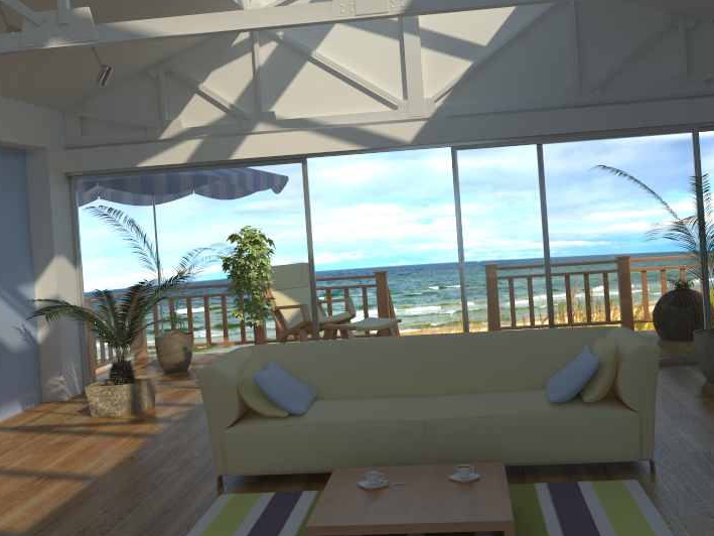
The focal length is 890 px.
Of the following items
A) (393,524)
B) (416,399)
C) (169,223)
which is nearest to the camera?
(393,524)

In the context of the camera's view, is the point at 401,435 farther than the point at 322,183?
No

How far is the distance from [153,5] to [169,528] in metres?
3.96

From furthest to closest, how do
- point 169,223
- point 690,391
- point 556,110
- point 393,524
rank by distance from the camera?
point 169,223 > point 556,110 > point 690,391 > point 393,524

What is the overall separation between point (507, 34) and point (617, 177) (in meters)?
1.54

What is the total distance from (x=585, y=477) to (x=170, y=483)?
7.34 feet

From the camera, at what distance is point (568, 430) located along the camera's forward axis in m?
4.57

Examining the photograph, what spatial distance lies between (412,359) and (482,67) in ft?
10.9

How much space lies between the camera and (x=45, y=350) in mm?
7811

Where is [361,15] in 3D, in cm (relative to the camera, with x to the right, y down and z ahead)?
(2, -107, 375)

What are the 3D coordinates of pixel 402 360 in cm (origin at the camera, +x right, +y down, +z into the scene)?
(27, 55, 534)

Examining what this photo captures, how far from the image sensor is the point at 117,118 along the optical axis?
314 inches

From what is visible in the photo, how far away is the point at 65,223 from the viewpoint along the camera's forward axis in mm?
8005

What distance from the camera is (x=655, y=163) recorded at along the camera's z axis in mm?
7483

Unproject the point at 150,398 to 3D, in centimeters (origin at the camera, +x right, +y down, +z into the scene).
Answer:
(-166, 104, 723)

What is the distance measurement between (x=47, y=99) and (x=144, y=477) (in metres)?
3.79

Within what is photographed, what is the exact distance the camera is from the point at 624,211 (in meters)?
7.54

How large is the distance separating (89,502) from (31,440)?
1.80m

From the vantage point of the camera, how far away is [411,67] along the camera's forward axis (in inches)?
301

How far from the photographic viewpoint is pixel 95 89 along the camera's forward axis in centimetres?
781

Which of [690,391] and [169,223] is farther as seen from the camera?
[169,223]

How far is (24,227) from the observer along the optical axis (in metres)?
7.65

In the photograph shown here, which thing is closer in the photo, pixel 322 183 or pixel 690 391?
pixel 690 391
